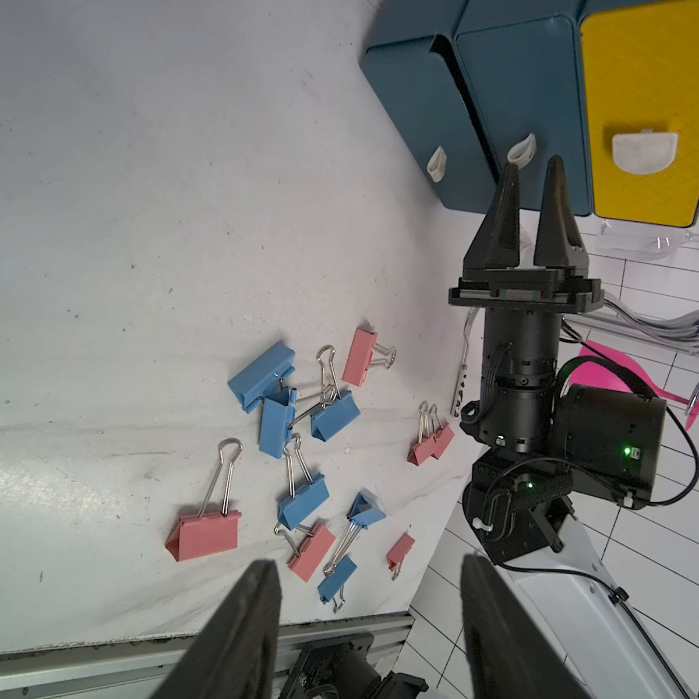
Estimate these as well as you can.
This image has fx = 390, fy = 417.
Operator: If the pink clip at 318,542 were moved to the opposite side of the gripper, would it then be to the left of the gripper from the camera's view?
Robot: No
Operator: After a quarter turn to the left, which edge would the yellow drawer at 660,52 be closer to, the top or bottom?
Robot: Top
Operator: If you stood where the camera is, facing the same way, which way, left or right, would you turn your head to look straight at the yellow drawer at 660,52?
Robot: Right
